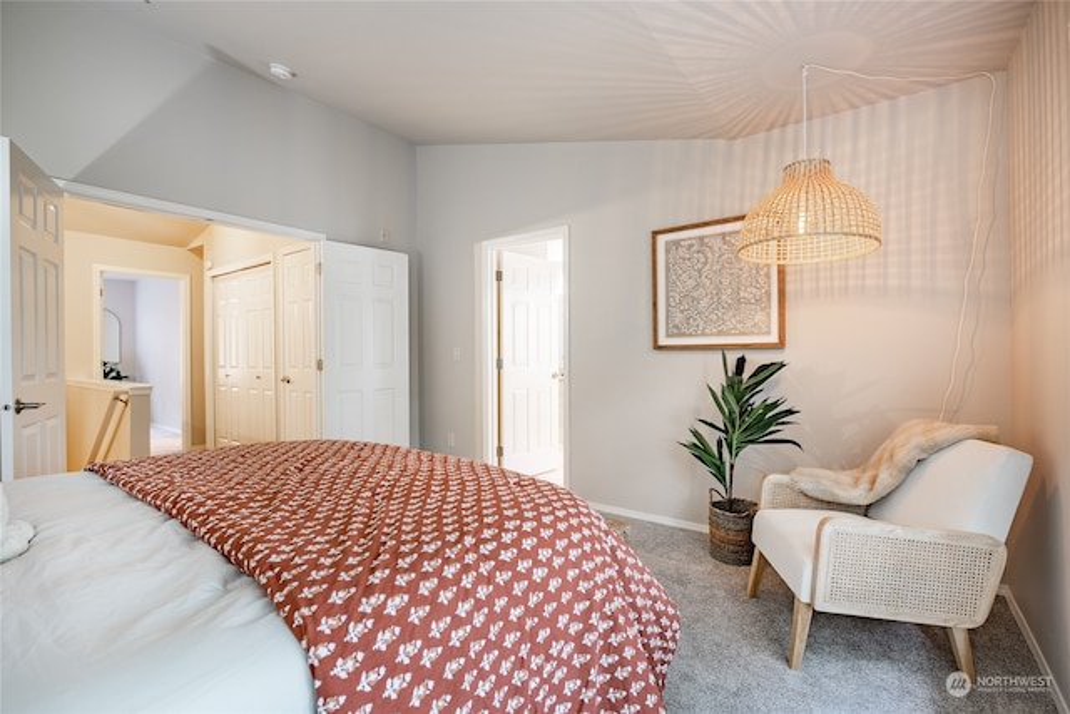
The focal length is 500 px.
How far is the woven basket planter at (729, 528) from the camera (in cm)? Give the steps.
Endpoints: (733, 497), (733, 565)
Real span ≈ 33.9 cm
Span in pixels = 565 - 497 = 68 px
Depth = focal length * real span / span in pixels = 500 * 33.9 / 68 = 249.3 cm
